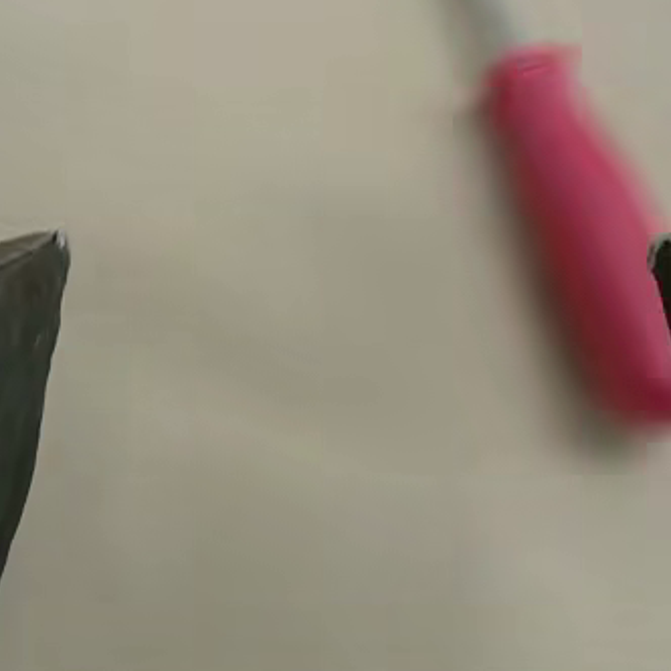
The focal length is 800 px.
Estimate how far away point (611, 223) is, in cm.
15.0
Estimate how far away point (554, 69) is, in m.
0.172
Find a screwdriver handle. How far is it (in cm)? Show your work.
Location: (583, 235)
Edges: (542, 257), (651, 213)
Size in pixels = sqrt((651 - 542)^2 + (257 - 213)^2) = 118 px
Physical size ≈ 2.2 cm
Depth = focal length * physical size / size in pixels = 800 * 2.2 / 118 = 14.9 cm
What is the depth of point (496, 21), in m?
0.195
